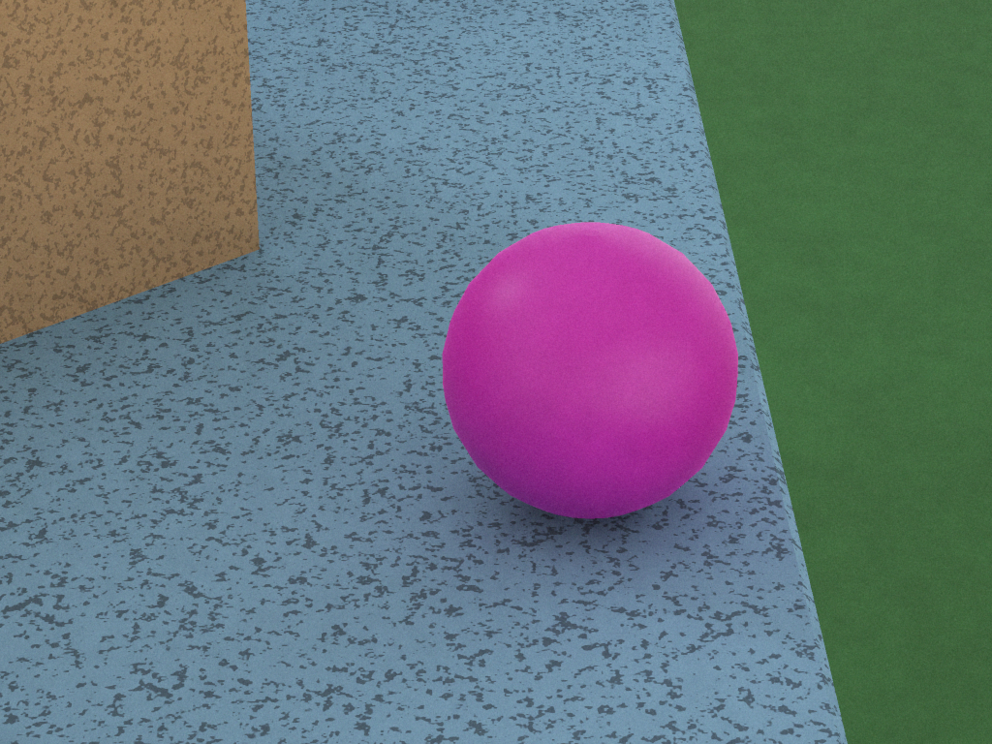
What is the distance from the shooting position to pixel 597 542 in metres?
0.467

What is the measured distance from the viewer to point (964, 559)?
224.7 cm

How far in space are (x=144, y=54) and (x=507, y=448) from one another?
0.511ft

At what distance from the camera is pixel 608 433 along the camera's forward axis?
44.4cm

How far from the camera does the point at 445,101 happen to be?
0.691 m

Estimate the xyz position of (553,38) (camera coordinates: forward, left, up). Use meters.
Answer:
(0.741, -0.017, 0.101)

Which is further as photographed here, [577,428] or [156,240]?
[156,240]

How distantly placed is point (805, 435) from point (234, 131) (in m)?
1.933

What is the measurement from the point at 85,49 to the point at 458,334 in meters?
0.134

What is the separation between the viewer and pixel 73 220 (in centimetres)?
55.3

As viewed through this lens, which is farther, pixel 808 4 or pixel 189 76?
pixel 808 4

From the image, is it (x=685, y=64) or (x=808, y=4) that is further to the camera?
(x=808, y=4)

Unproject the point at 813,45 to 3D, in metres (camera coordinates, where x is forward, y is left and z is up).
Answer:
(3.578, -0.464, 0.478)

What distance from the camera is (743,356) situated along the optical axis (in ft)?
1.771

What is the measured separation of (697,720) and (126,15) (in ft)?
0.736

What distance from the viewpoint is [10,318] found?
0.549m

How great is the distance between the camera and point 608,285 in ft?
1.463

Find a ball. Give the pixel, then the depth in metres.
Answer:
(590, 370), 0.441 metres
